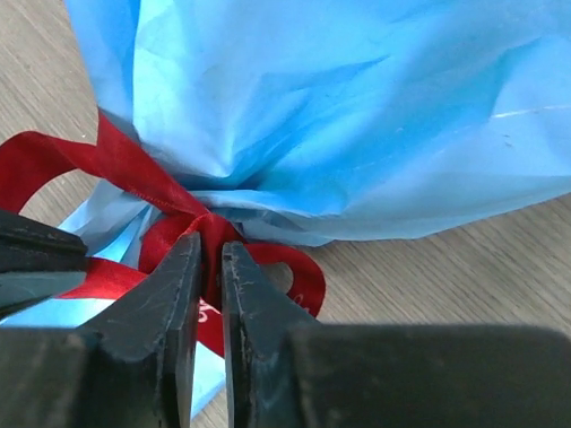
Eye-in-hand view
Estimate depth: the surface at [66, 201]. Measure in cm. ~26.2 cm
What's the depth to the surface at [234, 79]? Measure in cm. ~13.0 cm
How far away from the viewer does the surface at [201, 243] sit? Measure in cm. ~14.6 cm
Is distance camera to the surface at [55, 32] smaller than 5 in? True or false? false
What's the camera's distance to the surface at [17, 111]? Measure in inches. ~10.6 in
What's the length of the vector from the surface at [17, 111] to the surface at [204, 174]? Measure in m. ~0.181 m
